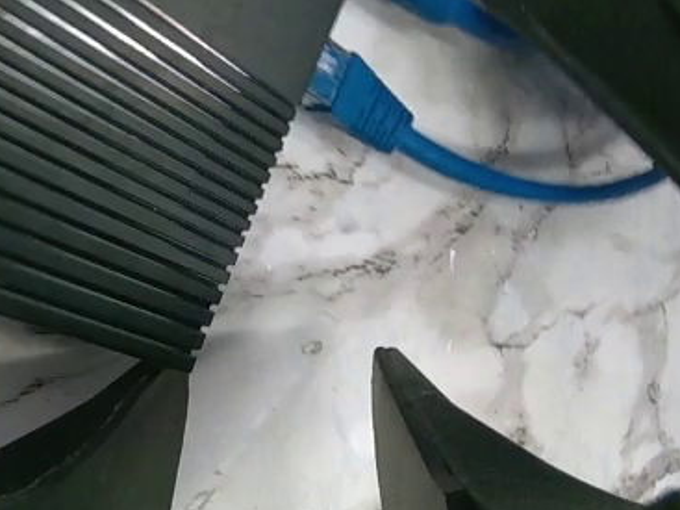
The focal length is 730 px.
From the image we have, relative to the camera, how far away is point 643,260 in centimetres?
27.2

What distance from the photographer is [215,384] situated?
0.159 metres

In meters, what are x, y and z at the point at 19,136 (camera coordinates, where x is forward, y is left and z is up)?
(0.097, 0.044, 0.016)

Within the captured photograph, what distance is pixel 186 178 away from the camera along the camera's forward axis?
0.116 m

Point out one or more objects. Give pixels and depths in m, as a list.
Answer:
- network switch (62, 62): 0.100 m

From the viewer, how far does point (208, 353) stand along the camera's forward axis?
15.6 centimetres

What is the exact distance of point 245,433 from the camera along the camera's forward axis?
16.7 centimetres

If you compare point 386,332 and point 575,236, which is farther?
point 575,236

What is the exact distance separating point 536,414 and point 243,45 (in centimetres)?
17.5

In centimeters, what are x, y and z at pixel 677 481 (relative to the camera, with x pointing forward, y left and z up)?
(33.5, -15.4, -10.4)

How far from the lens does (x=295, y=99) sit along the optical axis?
12.7cm

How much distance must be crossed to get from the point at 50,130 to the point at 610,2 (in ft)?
0.376

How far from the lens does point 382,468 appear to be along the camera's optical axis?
0.129 m

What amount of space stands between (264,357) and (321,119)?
0.182ft

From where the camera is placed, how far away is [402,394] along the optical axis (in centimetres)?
11.3

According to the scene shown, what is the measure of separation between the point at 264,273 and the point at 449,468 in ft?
0.278

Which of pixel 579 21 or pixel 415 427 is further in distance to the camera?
pixel 579 21

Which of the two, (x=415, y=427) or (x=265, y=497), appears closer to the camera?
(x=415, y=427)
